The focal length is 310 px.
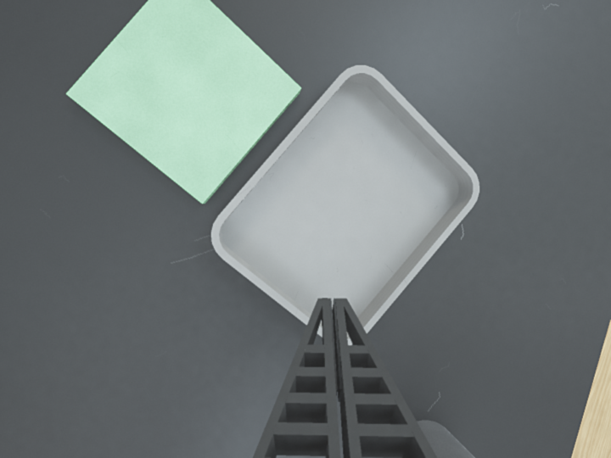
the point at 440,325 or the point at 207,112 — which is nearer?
the point at 207,112

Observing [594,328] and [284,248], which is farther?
[594,328]

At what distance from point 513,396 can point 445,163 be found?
170mm

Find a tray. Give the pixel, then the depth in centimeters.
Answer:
(347, 203), 17.8 centimeters

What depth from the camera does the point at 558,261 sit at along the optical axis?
207 millimetres

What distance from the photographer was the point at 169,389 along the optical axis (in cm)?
17.6

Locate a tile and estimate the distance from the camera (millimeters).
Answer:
(186,92), 155 millimeters

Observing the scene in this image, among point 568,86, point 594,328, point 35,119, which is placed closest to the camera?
point 35,119

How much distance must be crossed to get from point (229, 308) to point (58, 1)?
0.177 m

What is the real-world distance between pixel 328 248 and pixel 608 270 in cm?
20.2

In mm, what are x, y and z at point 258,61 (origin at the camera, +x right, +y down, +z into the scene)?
(-24, -87, 158)

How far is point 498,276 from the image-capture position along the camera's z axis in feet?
0.660

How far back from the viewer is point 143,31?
0.490ft

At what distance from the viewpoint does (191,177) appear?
159 mm

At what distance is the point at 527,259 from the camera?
203 mm

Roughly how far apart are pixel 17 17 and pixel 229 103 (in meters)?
0.107

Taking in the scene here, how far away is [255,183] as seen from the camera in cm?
15.6

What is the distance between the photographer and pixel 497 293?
20.2cm

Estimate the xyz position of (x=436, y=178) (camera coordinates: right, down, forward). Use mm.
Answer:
(79, -30, 185)
